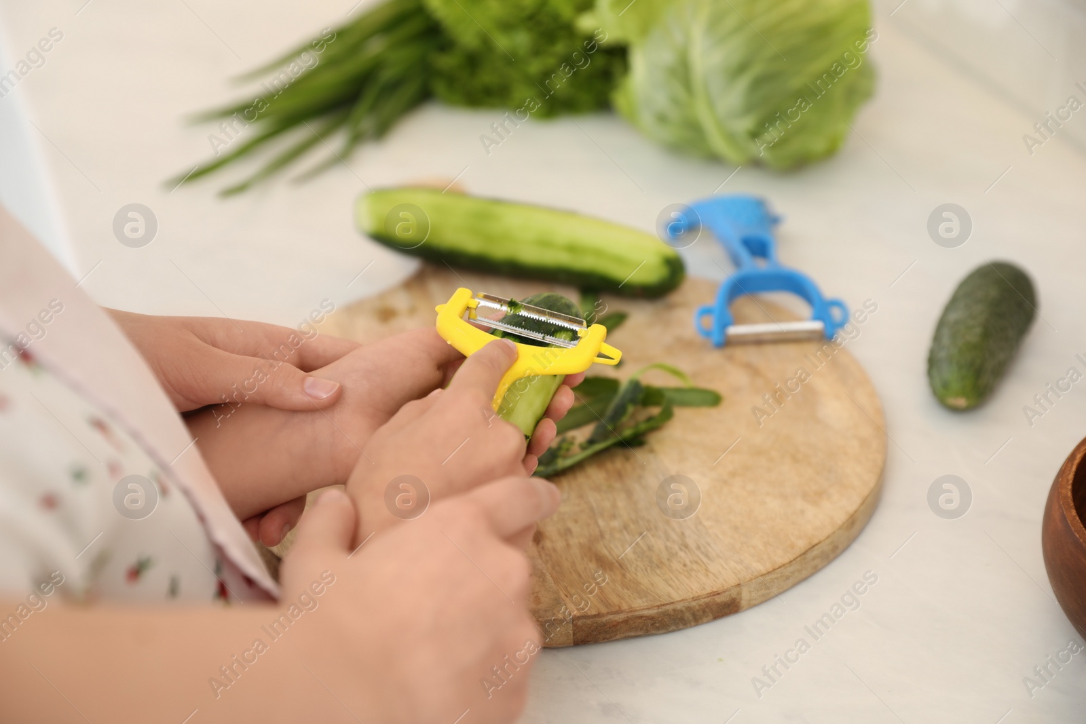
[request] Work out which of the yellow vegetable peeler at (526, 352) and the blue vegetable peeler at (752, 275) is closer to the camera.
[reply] That would be the yellow vegetable peeler.
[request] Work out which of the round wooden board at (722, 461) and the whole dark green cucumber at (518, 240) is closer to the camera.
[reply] That would be the round wooden board.
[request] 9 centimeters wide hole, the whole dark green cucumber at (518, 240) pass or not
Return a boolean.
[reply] true
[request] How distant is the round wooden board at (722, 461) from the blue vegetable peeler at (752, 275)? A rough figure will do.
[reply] 12 centimeters
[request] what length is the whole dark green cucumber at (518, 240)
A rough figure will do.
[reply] About 17 centimeters.
